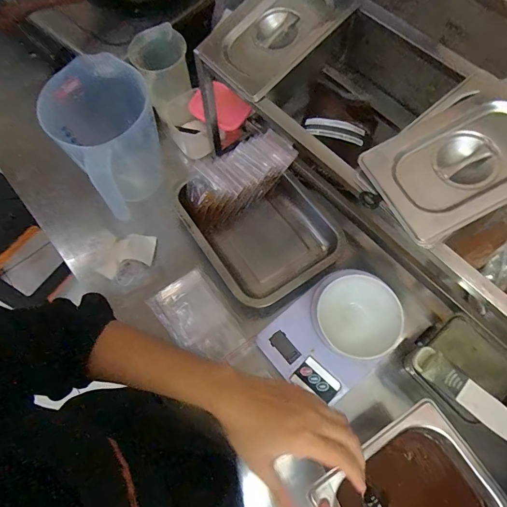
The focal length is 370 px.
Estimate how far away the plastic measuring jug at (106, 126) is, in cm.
58.7
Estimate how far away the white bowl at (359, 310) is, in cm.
50.9
